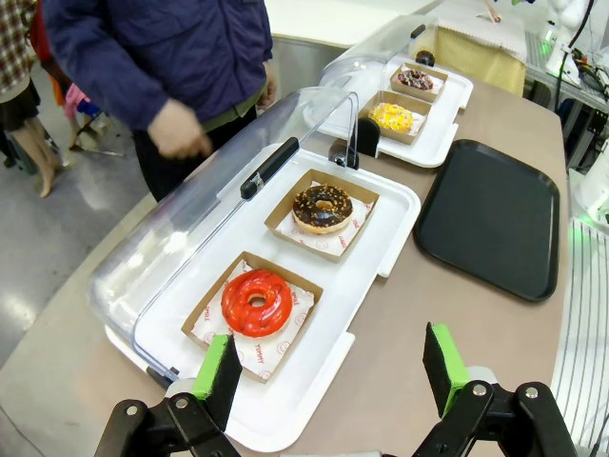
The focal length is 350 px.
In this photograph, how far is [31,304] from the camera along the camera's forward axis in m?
1.51

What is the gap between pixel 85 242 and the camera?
176.1cm

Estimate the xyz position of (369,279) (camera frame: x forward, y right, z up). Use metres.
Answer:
(0.479, 0.092, -0.065)

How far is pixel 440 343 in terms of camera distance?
0.386 ft

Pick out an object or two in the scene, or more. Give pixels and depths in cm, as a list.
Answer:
- red-glazed donut [256,302]: 43.9 cm
- black tray [490,216]: 55.7 cm

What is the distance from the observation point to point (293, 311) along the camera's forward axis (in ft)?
1.46

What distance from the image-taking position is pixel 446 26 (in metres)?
1.28

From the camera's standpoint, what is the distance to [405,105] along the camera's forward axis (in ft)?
2.46

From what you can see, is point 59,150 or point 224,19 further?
point 59,150

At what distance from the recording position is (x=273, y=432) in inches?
13.54

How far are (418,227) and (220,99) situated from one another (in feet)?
1.61

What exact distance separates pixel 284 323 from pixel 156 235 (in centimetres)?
20.9

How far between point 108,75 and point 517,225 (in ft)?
2.48

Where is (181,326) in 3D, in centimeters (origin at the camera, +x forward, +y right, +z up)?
(43.9, -16.8, -12.6)

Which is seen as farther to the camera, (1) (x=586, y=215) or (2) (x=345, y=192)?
(1) (x=586, y=215)

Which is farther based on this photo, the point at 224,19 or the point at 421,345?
the point at 224,19

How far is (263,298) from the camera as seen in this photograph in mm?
442

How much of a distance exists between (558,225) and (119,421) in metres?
0.71
